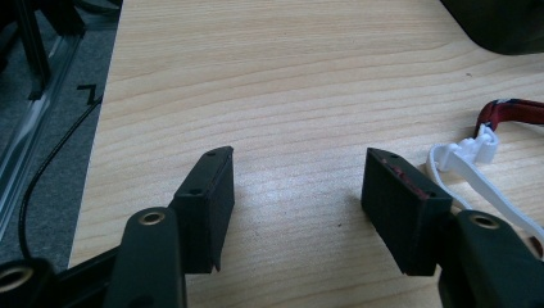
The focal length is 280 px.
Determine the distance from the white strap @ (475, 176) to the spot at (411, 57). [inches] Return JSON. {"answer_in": 3.1}
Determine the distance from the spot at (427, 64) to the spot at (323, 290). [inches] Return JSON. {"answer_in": 5.0}
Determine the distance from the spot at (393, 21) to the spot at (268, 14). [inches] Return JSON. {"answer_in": 3.0}
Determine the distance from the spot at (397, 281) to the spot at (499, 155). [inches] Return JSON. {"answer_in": 2.9}
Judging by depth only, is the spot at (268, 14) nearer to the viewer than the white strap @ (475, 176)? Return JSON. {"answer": false}
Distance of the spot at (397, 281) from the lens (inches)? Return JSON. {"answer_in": 3.7}
